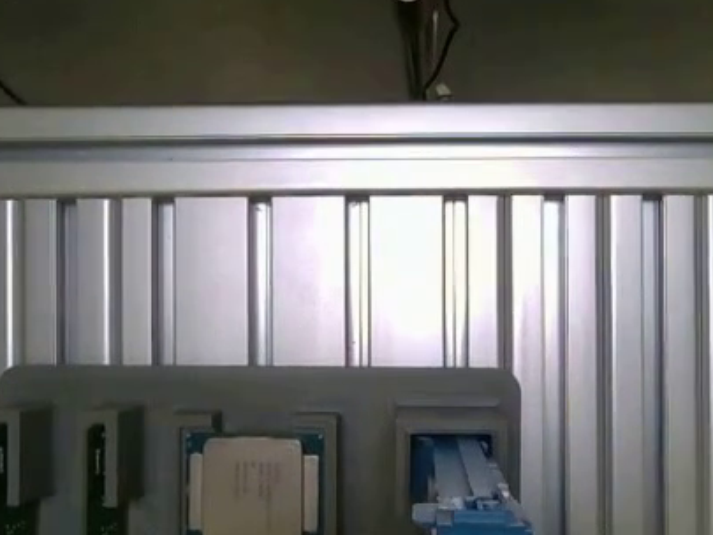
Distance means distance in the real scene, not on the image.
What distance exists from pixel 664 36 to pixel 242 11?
2.246 feet

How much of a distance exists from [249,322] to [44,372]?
3.20 inches

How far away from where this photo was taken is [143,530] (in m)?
0.27

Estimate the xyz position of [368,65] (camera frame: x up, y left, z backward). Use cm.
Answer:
(32.4, -2.3, -115.1)

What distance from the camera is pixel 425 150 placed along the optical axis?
0.28 metres

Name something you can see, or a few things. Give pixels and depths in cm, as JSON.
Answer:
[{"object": "ribbed metal table", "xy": [708, 329], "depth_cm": 26.6}, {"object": "square silver processor chip", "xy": [252, 491], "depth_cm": 25.4}]

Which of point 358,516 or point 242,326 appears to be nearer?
point 358,516

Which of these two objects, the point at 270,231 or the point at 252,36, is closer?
the point at 270,231

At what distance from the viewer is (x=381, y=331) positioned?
27.8 centimetres

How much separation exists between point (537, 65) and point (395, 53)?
0.23 metres

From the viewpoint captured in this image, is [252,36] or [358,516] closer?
[358,516]

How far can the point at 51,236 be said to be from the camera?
29.4 cm

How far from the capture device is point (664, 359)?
266 millimetres

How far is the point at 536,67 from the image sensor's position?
1.10 metres

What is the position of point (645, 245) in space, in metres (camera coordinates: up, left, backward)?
(0.009, -0.117, -0.272)

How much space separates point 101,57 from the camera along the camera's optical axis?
120.0 cm

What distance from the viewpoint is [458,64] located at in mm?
1116

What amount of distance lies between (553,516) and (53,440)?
0.650 feet
